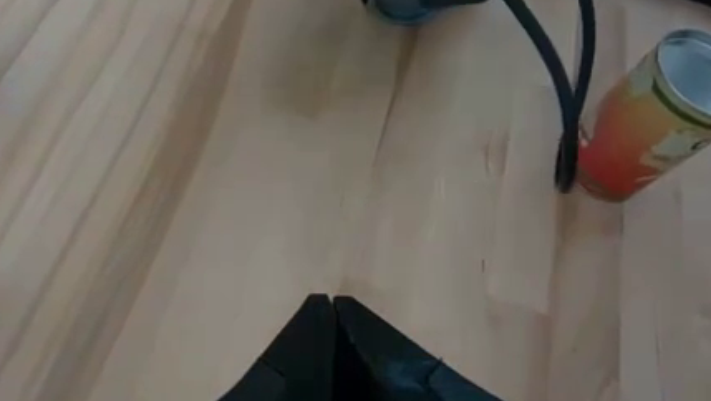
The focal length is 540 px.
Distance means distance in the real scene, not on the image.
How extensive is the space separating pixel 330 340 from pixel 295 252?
0.256 metres

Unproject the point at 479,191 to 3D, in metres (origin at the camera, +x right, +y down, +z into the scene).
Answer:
(0.086, -0.006, 0.392)

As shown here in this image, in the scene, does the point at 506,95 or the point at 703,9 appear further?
the point at 703,9

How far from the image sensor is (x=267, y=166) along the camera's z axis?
1.173 feet

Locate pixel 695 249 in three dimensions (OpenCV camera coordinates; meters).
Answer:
(0.244, 0.036, 0.416)

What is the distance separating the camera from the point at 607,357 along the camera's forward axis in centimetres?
35.9

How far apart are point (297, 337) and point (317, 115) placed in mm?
316

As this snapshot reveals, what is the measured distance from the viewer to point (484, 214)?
1.261 feet

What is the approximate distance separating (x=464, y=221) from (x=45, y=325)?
0.271 metres

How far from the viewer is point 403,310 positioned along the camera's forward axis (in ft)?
1.104

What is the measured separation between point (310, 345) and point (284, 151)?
29.5 centimetres

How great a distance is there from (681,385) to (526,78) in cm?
24.5

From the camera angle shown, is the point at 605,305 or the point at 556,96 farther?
the point at 556,96

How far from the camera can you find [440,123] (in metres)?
0.411

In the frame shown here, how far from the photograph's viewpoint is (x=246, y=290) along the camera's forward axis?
1.037 ft

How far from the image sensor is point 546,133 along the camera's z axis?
432 millimetres

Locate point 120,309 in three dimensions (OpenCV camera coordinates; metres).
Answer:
(-0.135, 0.062, 0.292)

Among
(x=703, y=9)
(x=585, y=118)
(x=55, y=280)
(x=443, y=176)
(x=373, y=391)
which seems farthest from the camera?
(x=703, y=9)

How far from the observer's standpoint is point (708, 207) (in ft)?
1.437

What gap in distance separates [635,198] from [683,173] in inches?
2.17

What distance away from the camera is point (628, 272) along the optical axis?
15.45 inches

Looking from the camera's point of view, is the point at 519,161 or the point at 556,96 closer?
the point at 519,161

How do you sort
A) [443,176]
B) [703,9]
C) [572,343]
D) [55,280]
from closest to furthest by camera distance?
1. [55,280]
2. [572,343]
3. [443,176]
4. [703,9]
